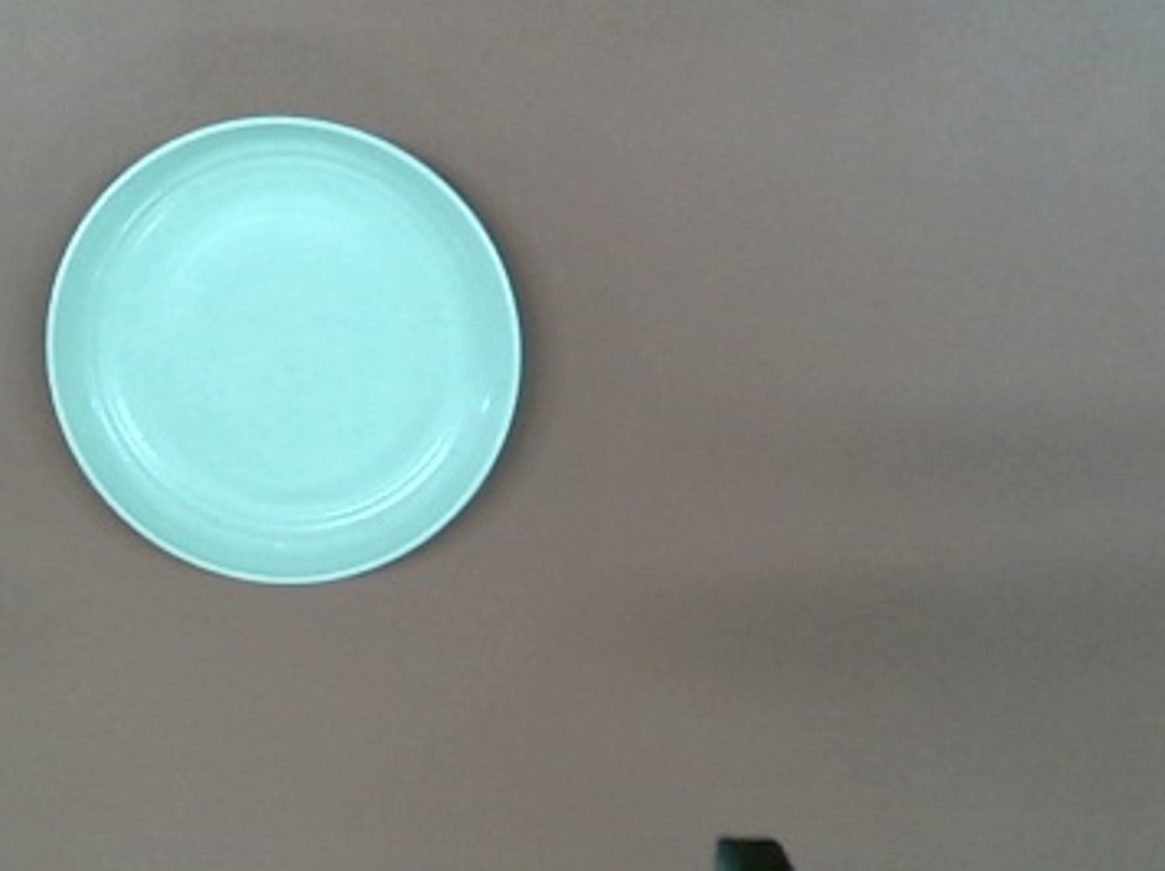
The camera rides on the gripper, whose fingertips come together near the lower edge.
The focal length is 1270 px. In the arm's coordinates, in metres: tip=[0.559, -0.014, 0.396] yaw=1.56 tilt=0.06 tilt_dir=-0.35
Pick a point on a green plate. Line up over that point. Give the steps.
Green plate: pixel (288, 350)
Where the gripper would land: (423, 387)
Gap right in the picture ≈ -0.058 m
Gap up in the picture ≈ 0.016 m
Picture right, in the arm's axes = (cos(yaw), sin(yaw)) = (cos(1.56), sin(1.56)) = (0.011, 1.000)
Picture up, in the arm's axes = (-sin(yaw), cos(yaw)) = (-1.000, 0.011)
Move = gap right × picture right + gap up × picture up = -0.058 × (0.011, 1.000) + 0.016 × (-1.000, 0.011) = (-0.017, -0.058) m
Target = tip + move = (0.559, -0.014) + (-0.017, -0.058) = (0.542, -0.072) m
Distance to move = √((-0.017)² + (-0.058)²) = 0.060 m
Already lined up (within 0.02 m)? 0.060 ≥ 0.02, so no
